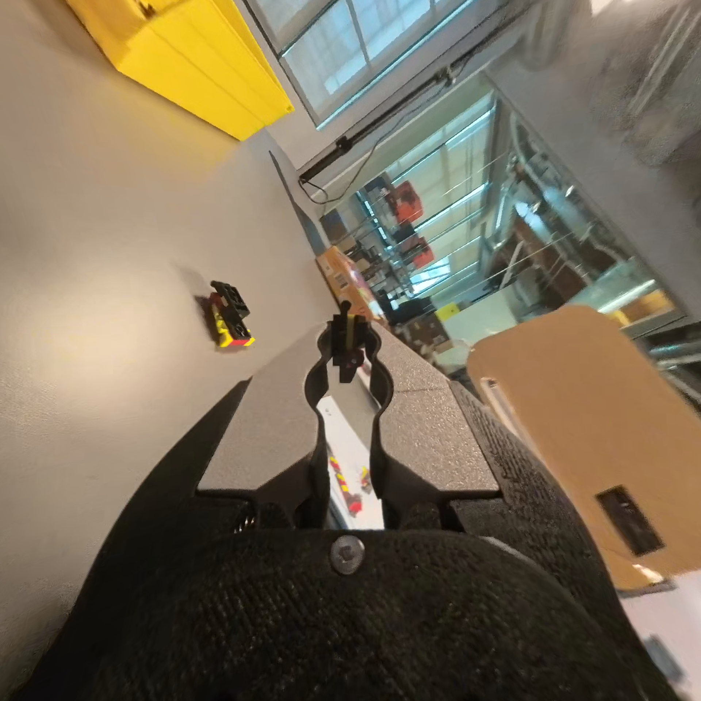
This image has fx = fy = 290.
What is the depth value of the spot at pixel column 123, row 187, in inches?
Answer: 7.8 in
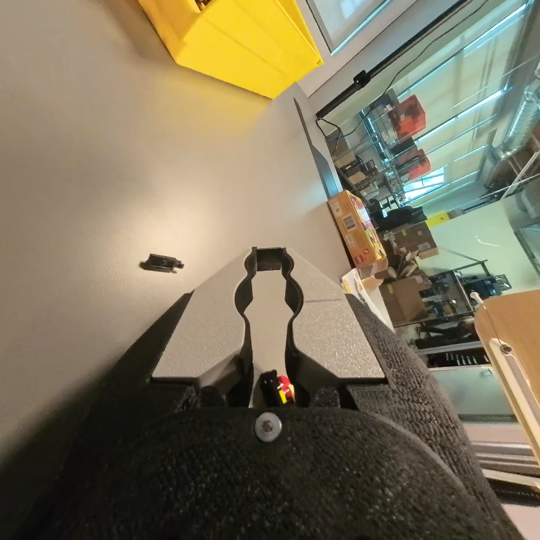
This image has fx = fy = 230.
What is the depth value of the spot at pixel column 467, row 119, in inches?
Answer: 174.6 in
